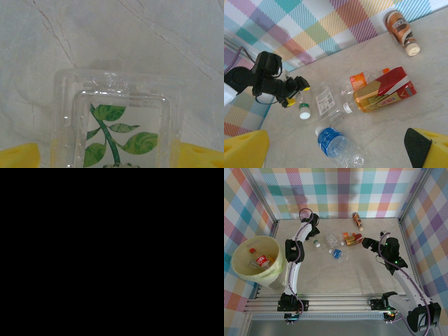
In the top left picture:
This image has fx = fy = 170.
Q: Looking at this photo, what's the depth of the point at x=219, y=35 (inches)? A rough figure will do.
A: approx. 5 inches
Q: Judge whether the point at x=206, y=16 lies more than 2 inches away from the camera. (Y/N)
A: Y
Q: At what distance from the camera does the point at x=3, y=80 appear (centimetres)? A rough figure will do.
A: approx. 11 centimetres
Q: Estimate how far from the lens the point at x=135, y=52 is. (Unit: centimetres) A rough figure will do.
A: approx. 12 centimetres
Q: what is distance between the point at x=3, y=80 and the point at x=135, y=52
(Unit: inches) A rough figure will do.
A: approx. 4 inches
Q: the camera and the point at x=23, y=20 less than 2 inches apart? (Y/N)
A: N
